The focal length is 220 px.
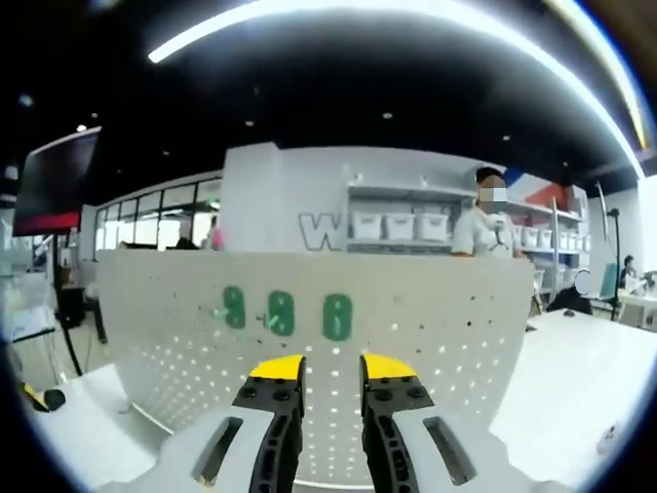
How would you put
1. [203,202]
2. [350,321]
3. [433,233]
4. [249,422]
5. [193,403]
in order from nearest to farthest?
[249,422] → [350,321] → [193,403] → [433,233] → [203,202]

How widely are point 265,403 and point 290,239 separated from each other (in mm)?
2760

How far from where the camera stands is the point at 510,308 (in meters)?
0.168

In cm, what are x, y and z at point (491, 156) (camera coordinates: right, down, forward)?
(240.4, -147.6, 239.5)

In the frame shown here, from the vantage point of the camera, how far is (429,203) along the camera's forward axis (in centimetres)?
253.4

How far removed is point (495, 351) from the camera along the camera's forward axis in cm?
16.9

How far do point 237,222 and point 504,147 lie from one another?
390.4cm

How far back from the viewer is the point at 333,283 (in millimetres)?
188

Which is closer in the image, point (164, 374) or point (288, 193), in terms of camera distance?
point (164, 374)

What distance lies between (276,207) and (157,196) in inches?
125.14

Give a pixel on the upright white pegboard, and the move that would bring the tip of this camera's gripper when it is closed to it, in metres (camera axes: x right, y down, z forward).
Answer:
[431, 348], offset (0.084, 0.035, 0.051)

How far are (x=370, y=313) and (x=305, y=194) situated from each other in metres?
2.718

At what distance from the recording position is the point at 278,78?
62.33 inches

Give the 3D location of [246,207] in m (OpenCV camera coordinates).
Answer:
(-1.095, -0.592, 2.600)

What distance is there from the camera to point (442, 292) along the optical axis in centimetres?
17.7

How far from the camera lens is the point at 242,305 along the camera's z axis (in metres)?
0.199

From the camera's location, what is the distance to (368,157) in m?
2.654
